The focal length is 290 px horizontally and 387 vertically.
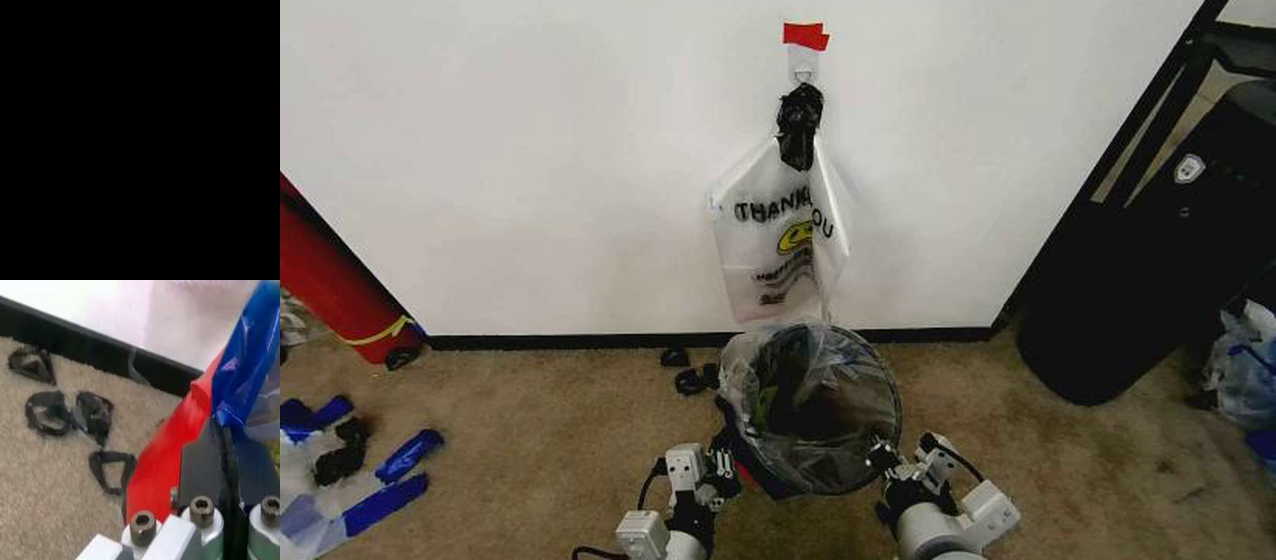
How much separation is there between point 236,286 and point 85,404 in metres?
0.247

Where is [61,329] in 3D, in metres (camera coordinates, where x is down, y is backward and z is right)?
(-0.101, -0.467, -0.113)

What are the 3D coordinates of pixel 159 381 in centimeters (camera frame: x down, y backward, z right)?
(-4.9, -50.8, 3.7)

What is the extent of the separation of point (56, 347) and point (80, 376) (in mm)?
48

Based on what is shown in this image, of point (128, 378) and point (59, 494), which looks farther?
point (128, 378)

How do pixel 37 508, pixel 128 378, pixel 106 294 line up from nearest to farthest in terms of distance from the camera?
pixel 37 508, pixel 106 294, pixel 128 378

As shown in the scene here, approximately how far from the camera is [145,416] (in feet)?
1.578

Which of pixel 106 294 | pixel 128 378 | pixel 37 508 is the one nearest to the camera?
pixel 37 508

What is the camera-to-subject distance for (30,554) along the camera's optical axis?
1.093ft

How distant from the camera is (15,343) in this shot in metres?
0.480

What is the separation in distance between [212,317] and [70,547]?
1.013 feet

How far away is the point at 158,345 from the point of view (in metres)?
0.476

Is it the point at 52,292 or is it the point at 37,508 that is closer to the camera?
the point at 37,508

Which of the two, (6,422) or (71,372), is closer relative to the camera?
(6,422)

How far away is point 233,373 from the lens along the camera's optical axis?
0.430ft

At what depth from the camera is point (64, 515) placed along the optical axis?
365 millimetres

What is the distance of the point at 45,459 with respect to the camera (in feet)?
1.296

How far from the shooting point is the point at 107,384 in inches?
19.32

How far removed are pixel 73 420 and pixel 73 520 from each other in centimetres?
11.6

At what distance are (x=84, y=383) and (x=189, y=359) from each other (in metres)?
0.171

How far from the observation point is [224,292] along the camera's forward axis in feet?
1.179

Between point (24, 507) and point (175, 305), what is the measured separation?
0.931 feet

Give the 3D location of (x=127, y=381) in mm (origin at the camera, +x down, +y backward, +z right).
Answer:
(-49, -506, -17)
